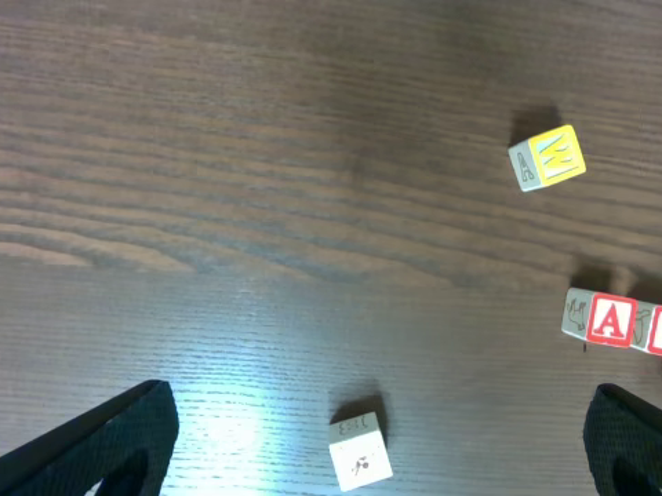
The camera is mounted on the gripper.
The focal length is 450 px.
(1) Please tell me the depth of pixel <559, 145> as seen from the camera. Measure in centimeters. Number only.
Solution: 25.0
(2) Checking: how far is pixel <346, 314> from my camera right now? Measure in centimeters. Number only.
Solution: 28.2
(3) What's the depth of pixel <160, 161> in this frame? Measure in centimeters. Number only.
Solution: 28.0
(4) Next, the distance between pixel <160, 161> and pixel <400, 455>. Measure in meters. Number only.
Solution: 0.236
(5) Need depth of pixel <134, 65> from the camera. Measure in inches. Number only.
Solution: 11.0
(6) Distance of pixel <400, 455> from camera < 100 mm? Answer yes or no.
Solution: No
